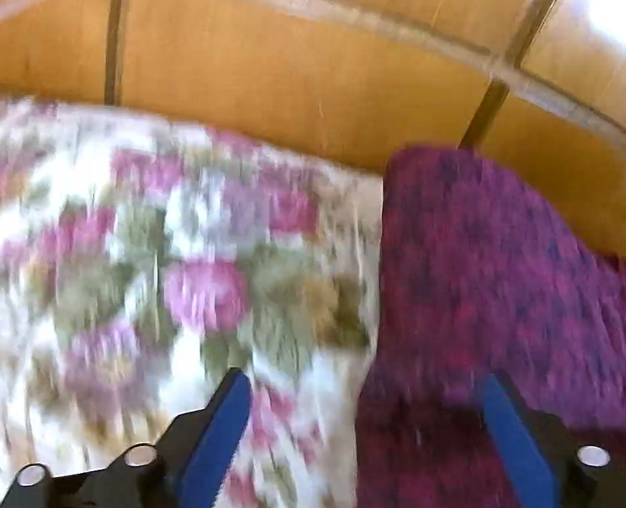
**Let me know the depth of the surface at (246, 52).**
14.0 inches

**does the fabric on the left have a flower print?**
Yes, it has pink and purple flowers with green leaves.

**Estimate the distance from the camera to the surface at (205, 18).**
13.1 inches

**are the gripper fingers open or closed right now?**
open, spread apart

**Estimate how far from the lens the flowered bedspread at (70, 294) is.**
8.2 inches

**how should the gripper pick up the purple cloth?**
Pinch a raised fold or edge and lift slowly so the cloth doesn't slip out.

